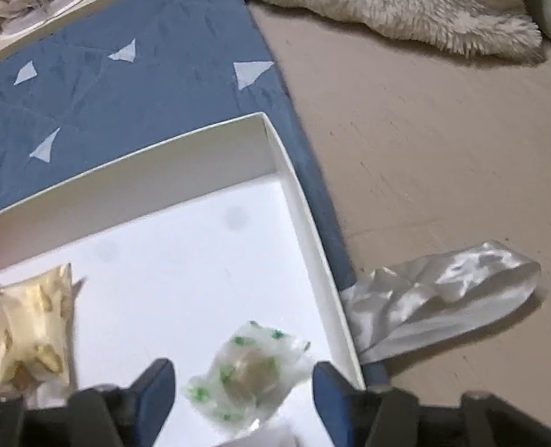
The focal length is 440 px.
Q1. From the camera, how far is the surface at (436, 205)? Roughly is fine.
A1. Estimated at 11 in.

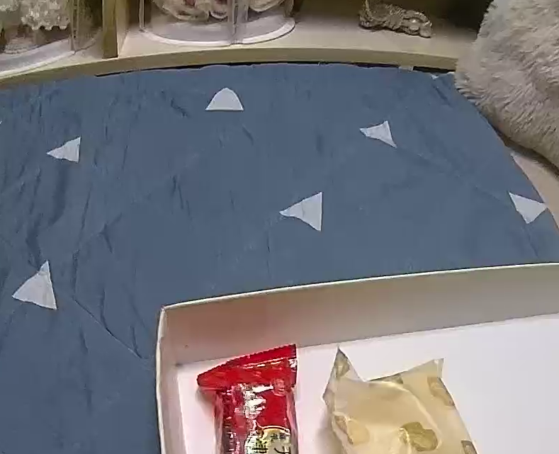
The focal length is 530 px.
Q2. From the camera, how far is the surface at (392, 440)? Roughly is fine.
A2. Estimated at 10 in.

